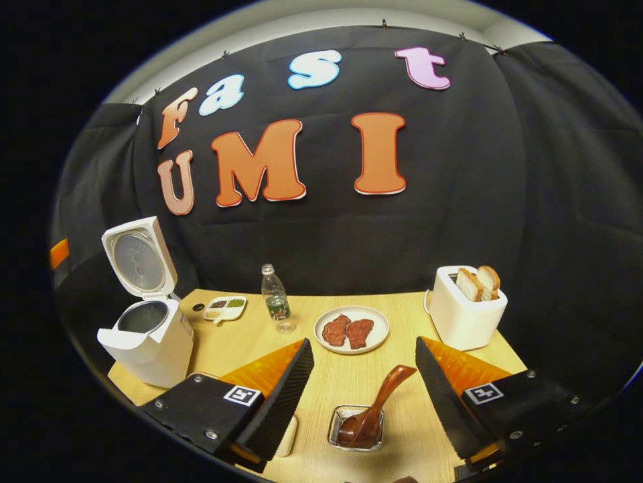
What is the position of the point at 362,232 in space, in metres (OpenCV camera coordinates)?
(0.130, -0.033, 0.680)

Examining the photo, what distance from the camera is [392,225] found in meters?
0.652

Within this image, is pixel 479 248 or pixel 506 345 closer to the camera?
pixel 506 345

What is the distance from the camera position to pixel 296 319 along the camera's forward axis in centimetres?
63.5

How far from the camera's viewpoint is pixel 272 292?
0.537 metres

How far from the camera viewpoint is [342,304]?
685mm

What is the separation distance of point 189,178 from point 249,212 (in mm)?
347

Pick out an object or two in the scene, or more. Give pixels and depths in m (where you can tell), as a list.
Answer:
- smooth brown wooden spoon [374,406]
- small clear square chopstick holder [335,424]
- wooden table [247,339]: 0.550 m

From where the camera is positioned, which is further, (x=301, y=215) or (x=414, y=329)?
(x=301, y=215)

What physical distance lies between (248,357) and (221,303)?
0.343 metres

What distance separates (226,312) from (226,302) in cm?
8.3

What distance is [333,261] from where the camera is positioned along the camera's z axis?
2.405ft

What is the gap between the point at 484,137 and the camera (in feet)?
1.582

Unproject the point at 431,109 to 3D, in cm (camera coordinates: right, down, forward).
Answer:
(32.8, -49.9, 50.2)

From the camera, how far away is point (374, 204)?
2.111ft

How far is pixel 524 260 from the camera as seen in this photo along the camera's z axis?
1.642 feet

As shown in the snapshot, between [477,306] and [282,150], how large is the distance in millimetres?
722

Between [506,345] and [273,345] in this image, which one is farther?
[273,345]
